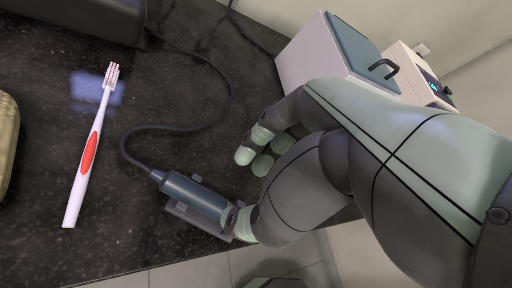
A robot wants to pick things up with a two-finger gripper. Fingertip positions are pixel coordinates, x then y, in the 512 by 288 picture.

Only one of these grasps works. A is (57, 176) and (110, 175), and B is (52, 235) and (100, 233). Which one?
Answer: A

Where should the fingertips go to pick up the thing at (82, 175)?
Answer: [[62, 172], [105, 176]]

